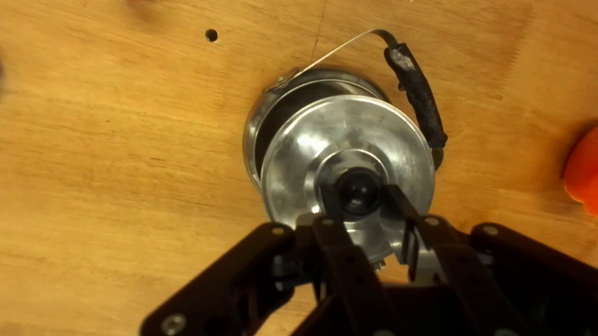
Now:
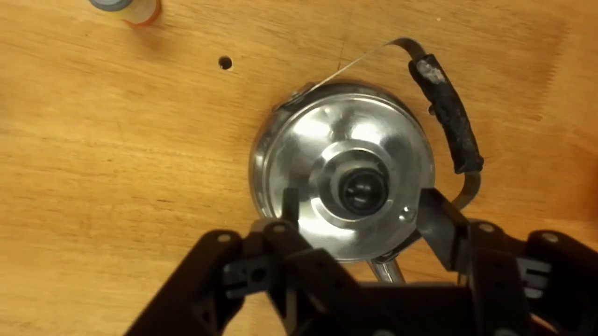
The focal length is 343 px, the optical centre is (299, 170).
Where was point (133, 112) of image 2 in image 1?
[128, 78]
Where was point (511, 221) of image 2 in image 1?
[468, 190]
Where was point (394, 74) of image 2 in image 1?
[367, 52]
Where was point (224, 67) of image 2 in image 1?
[210, 39]
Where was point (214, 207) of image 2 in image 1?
[201, 166]
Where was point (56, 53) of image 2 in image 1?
[57, 21]
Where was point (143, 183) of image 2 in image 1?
[138, 142]
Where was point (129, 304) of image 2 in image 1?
[128, 246]
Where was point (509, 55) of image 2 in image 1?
[476, 37]
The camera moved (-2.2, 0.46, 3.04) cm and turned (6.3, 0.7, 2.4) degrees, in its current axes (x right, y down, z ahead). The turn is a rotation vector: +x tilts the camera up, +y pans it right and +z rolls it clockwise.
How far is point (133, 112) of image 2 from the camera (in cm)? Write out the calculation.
Same point in image 1: (128, 78)
Lens distortion: small
With the camera's turn undone = (128, 78) rotated by (-6.3, -0.7, -2.4) degrees = (124, 124)
Parallax in y = 124 - 112 = 12 px
Pixels from centre = 124 - 170 = -46 px
Depth = (focal length * move down - pixels from centre * move ahead) / parallax = (343 * 0.46 - (-46) * 3.04) / 12 = (157.78 - (-139.84)) / 12 = 297.62 / 12 = 24.8 cm
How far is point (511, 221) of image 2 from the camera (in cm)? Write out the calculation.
Same point in image 1: (468, 190)
Lens distortion: small
With the camera's turn undone = (468, 190) rotated by (-6.3, -0.7, -2.4) degrees = (466, 221)
Parallax in x = 466 - 511 = -45 px
Pixels from centre = 466 - 299 = 167 px
Depth = (focal length * move right - pixels from centre * move ahead) / parallax = (343 * (-2.2) - 167 * 3.04) / (-45) = (-754.6 - 507.68) / (-45) = -1262.28 / (-45) = 28.1 cm
